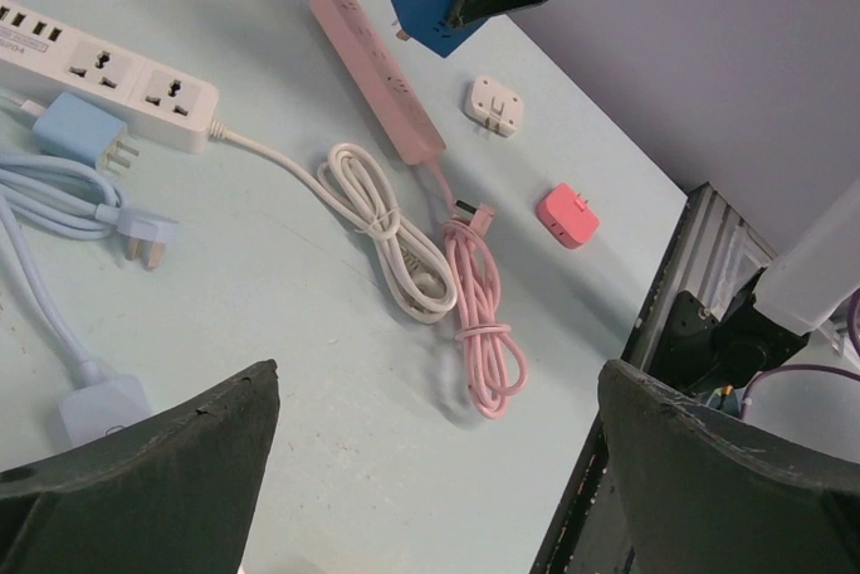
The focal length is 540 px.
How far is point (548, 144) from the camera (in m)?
0.643
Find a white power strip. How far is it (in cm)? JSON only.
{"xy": [34, 56], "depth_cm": 36.9}
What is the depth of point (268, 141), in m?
0.467
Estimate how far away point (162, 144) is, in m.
0.421
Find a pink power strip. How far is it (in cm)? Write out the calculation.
Location: (394, 101)
Opposite edges: (359, 87), (396, 65)
Apparent span = sqrt((396 - 359)**2 + (87 - 65)**2) = 43 px
True span ~ 4.3 cm
Distance = focal length * true span / apparent span = 540 * 4.3 / 43 = 54.0 cm
